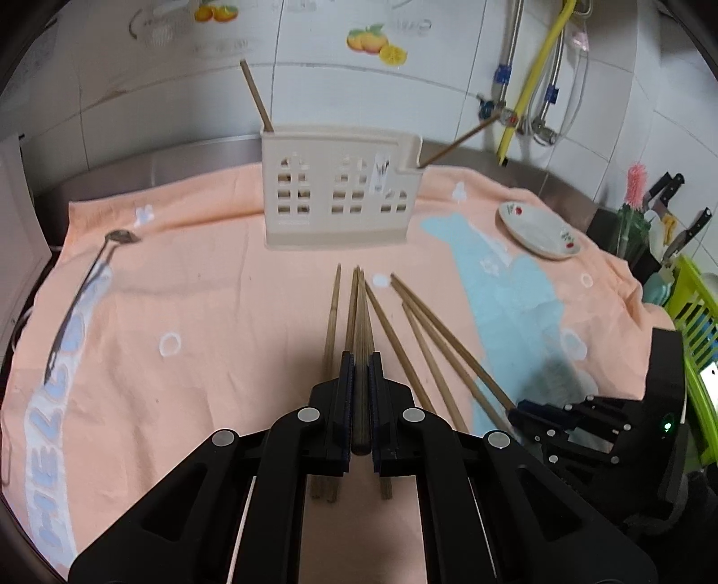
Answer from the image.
* **the towel at [202, 315] observed depth:** 9.3 inches
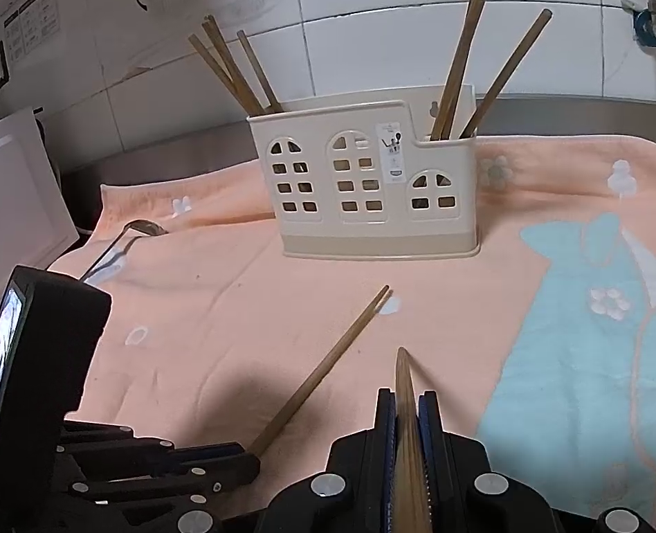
* **the metal spoon at [147, 228] observed depth:** 20.4 inches
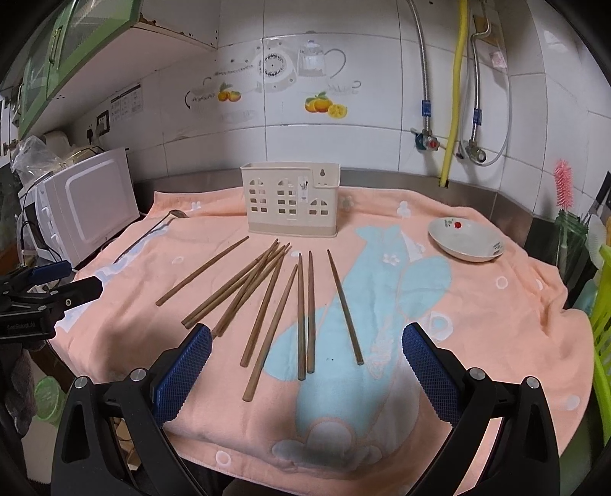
* **the chopsticks at [311, 313] observed depth:** 11.7 inches
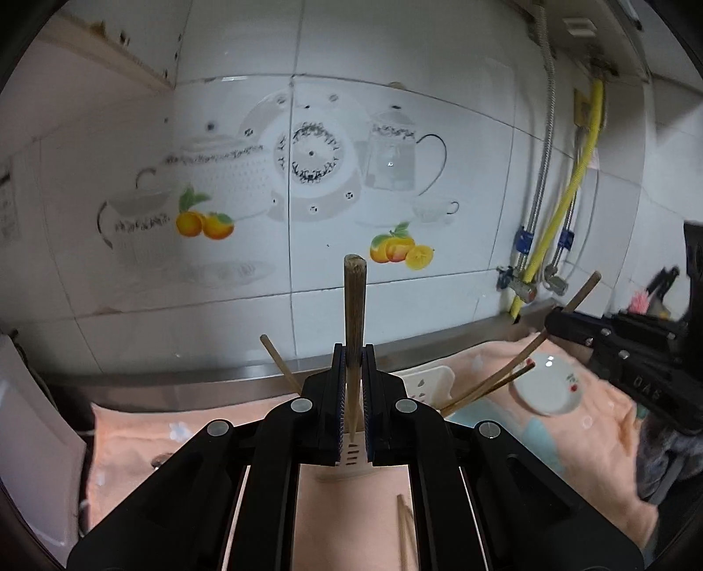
* **the cream utensil holder at [424, 380] observed depth:** 13.3 inches
